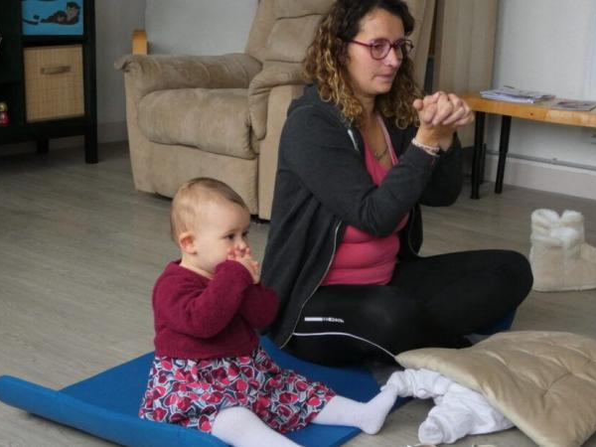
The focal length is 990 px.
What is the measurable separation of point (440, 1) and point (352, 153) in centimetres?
210

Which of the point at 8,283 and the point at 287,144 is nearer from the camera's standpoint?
the point at 287,144

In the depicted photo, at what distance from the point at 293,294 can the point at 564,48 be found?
2380 mm

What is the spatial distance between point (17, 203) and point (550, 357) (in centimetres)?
236

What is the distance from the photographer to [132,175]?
13.8ft

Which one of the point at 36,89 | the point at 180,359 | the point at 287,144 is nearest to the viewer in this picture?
the point at 180,359

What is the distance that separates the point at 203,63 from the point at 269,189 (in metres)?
0.81

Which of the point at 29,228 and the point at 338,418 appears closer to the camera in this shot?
the point at 338,418

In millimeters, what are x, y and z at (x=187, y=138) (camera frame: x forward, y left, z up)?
(3609, 402, 308)

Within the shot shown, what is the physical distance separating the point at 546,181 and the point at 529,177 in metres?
0.08

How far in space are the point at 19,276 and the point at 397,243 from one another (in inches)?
47.8

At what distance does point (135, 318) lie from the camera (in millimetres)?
2545

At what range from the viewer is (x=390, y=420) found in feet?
6.45

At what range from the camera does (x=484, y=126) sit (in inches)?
159

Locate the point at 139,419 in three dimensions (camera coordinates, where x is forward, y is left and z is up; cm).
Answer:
(178, 28, -35)

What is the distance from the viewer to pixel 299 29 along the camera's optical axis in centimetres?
392

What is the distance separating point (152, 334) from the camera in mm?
2431

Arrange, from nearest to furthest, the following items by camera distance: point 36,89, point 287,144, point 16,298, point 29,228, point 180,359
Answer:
1. point 180,359
2. point 287,144
3. point 16,298
4. point 29,228
5. point 36,89

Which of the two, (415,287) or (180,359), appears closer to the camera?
(180,359)

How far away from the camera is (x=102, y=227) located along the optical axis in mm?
3423

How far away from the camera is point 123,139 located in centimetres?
515

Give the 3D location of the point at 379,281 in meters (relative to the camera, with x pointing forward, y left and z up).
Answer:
(2.20, -0.18, -0.13)

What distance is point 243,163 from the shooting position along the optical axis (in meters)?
3.48
